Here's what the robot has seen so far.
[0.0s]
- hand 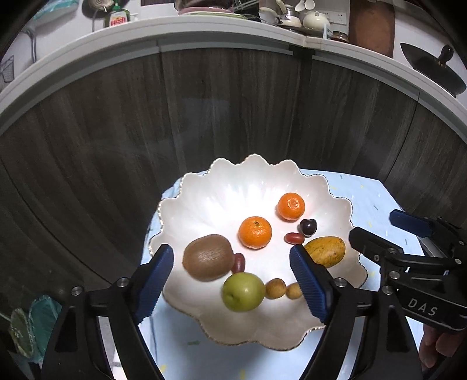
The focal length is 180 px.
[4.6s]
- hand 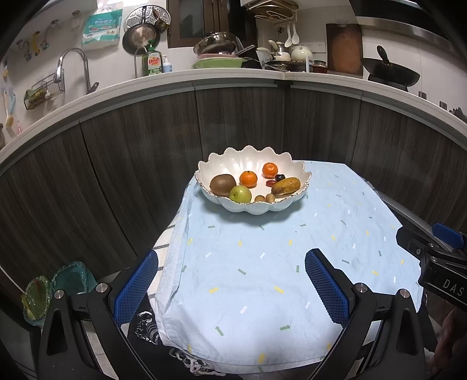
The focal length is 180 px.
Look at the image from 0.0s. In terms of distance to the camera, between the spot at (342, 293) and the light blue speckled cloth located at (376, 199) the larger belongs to the light blue speckled cloth located at (376, 199).
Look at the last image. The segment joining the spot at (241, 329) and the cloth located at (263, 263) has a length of twelve centimetres.
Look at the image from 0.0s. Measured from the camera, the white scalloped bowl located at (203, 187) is twenty-eight centimetres away.
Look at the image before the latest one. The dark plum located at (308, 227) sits twenty-six centimetres from the camera.
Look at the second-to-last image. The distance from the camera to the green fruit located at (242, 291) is seventeen centimetres.
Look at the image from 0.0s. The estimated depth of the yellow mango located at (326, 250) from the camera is twenty-one centimetres.
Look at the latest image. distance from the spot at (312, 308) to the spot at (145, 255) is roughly twenty-four centimetres
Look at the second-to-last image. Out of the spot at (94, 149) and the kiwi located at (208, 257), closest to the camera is the kiwi located at (208, 257).
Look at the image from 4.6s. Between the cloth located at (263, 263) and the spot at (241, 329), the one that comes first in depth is the spot at (241, 329).
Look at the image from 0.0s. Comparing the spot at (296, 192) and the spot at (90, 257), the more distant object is the spot at (90, 257).
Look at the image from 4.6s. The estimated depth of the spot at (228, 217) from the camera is forty centimetres.
